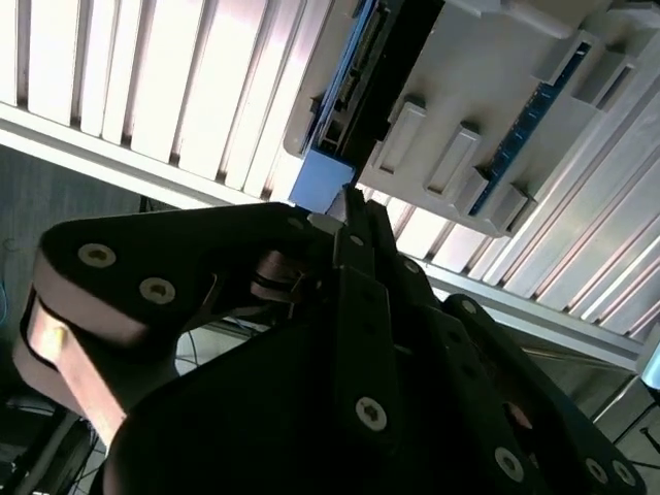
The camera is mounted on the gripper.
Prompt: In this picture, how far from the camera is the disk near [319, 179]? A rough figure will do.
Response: 17 centimeters

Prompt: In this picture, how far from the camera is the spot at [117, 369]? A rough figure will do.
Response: 7 centimeters

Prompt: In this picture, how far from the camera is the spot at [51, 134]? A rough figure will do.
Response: 33 centimeters

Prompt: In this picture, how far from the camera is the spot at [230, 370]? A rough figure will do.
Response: 7 centimeters

